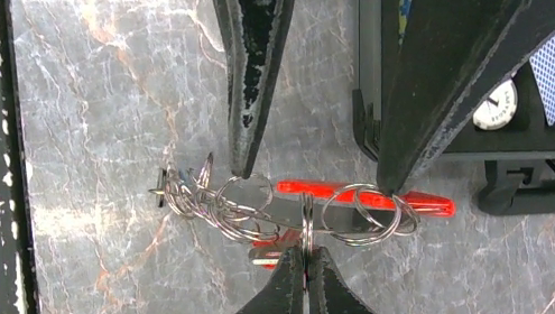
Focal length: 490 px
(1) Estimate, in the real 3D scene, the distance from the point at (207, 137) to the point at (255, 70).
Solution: approximately 246mm
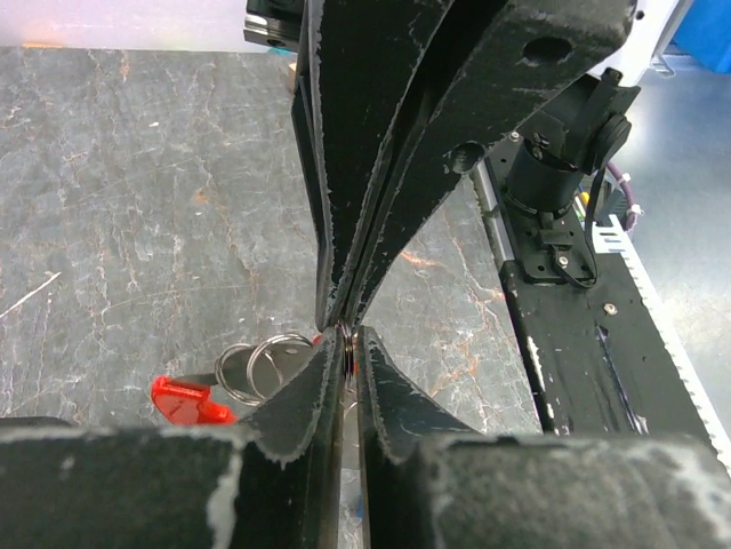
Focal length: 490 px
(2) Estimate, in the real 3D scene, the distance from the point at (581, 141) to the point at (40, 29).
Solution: approximately 660mm
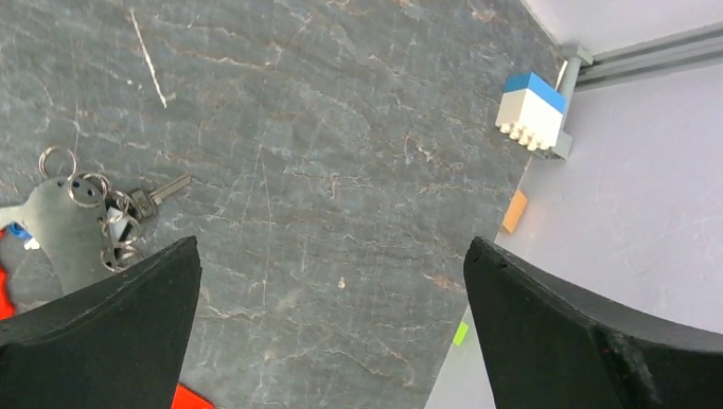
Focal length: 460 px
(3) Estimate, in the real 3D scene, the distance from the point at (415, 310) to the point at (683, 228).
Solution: approximately 246mm
